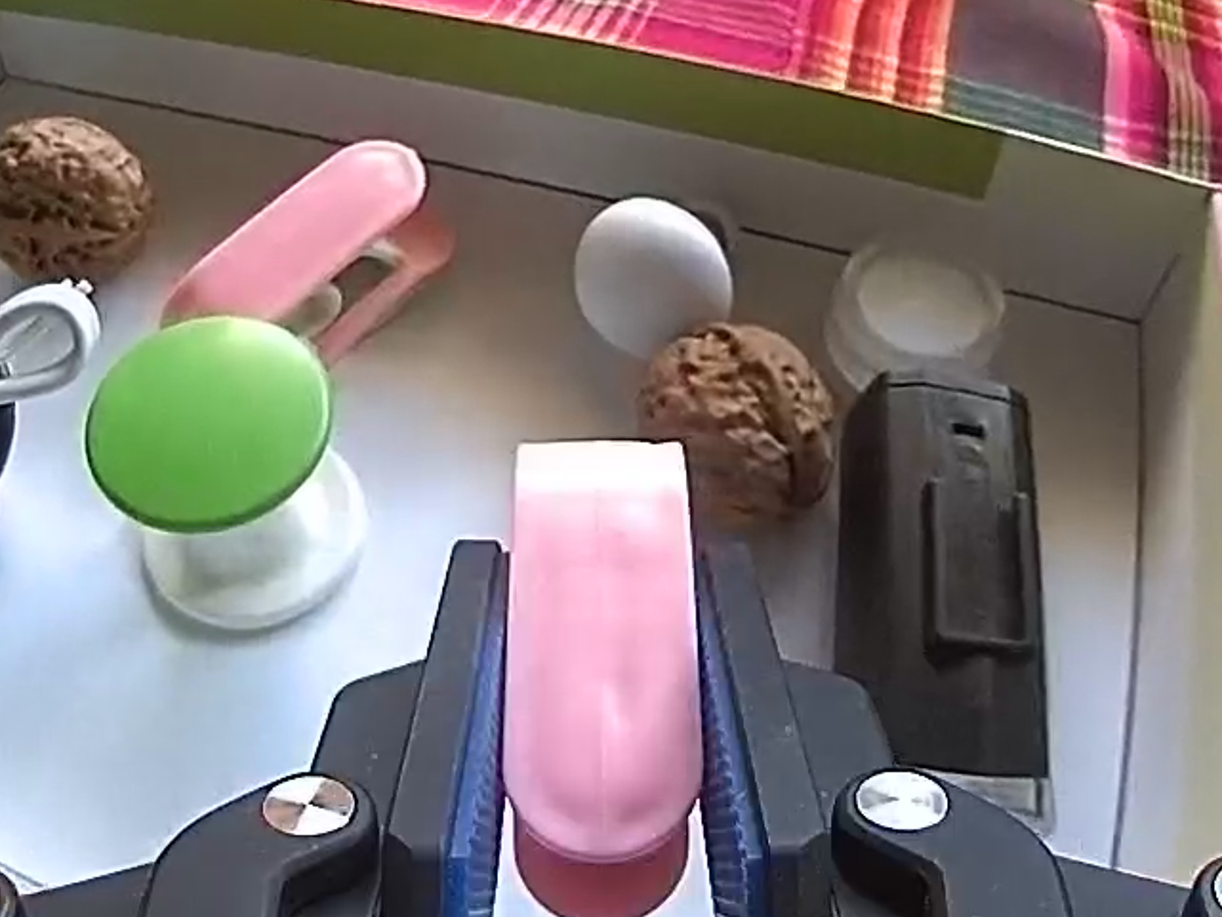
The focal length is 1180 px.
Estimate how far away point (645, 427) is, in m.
0.164
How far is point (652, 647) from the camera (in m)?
0.103
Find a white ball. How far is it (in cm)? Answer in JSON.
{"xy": [652, 273], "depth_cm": 17.4}
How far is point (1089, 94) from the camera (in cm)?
23.5
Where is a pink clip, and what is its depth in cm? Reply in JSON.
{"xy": [357, 204], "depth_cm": 17.6}
